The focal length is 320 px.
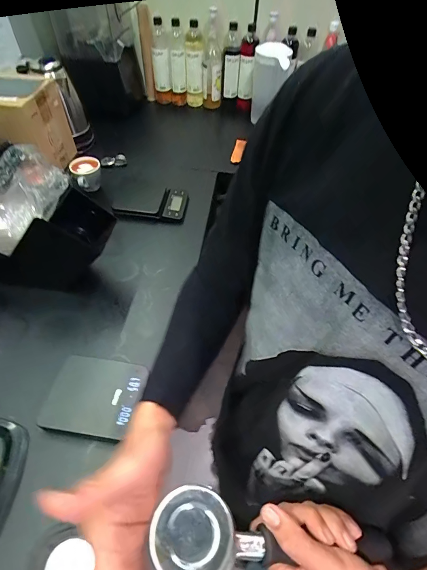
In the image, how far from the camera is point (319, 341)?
260 mm

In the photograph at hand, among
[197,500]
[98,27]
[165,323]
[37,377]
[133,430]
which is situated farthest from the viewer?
[98,27]

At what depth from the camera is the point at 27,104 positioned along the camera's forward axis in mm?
744

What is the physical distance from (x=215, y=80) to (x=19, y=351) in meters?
1.212

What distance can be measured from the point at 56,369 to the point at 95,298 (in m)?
0.167

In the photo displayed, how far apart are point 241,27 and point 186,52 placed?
8.39 inches

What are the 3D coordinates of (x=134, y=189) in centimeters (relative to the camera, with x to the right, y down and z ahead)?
(-26.6, -32.1, 108.1)

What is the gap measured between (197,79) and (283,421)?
1.349 metres

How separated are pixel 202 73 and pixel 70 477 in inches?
53.91

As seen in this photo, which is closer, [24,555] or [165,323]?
[24,555]

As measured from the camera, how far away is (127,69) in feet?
4.090

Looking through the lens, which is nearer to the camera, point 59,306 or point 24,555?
point 24,555

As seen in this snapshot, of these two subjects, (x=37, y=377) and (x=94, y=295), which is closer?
(x=37, y=377)

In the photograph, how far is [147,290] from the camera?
744mm

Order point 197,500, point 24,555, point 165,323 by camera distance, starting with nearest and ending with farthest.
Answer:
point 197,500, point 24,555, point 165,323

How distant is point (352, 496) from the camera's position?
30.8cm

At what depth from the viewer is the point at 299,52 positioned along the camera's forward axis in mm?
1154

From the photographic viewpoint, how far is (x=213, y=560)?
8.20 inches

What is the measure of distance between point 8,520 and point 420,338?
0.600 metres

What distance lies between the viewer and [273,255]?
11.61 inches

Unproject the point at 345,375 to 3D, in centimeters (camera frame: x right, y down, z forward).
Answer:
(10.1, 6.9, 24.6)

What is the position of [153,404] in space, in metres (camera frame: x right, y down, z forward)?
(-0.060, 0.119, 0.320)

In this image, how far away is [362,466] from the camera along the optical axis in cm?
27.8
